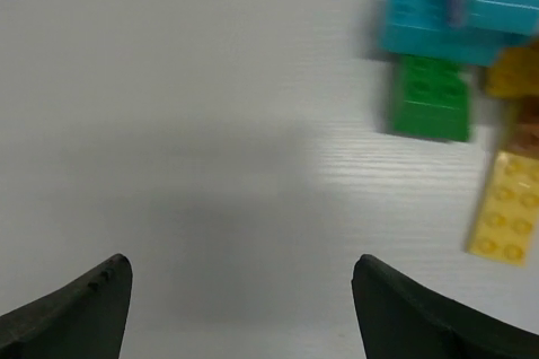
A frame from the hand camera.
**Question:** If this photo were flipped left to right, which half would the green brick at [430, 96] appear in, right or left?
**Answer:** Left

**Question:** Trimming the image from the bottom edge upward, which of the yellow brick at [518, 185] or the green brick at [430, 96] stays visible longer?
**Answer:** The green brick

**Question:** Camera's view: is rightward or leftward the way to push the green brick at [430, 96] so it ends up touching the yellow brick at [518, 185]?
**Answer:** Rightward

